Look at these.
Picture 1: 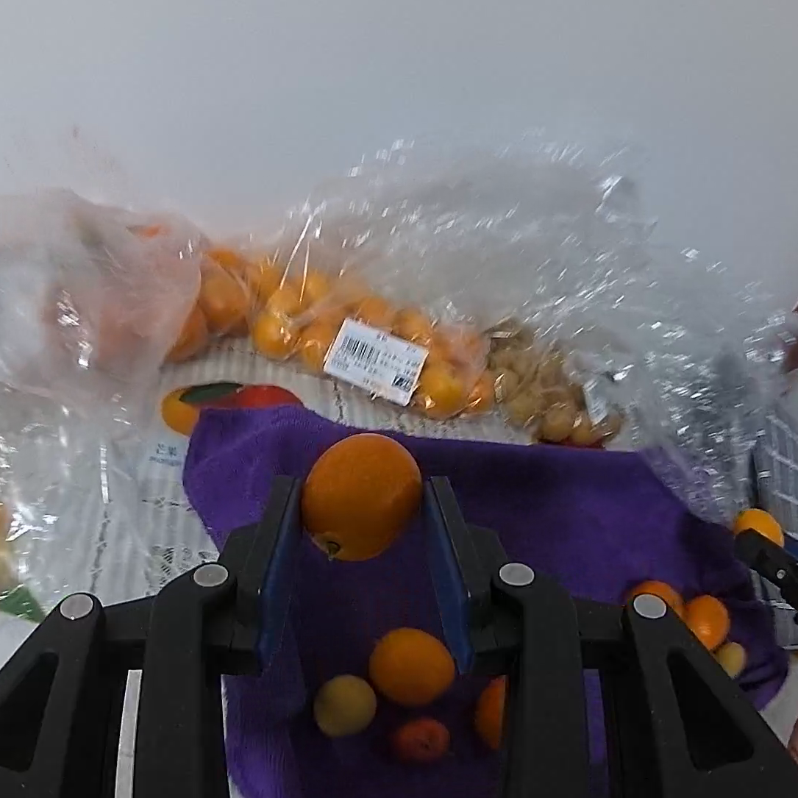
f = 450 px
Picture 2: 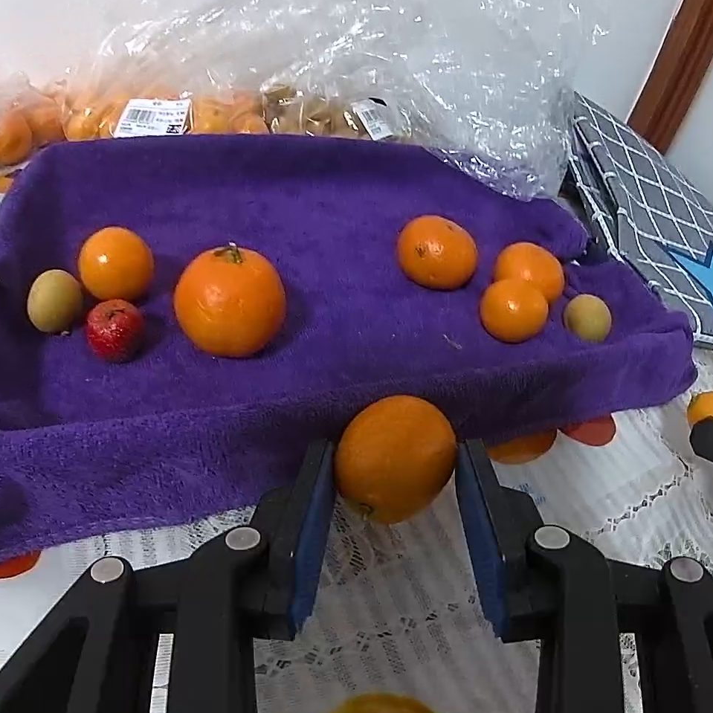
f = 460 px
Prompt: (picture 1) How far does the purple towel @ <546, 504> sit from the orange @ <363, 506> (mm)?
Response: 195 mm

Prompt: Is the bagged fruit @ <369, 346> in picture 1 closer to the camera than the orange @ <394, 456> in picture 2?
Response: No

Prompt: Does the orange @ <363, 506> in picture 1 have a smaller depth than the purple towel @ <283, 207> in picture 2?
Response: Yes

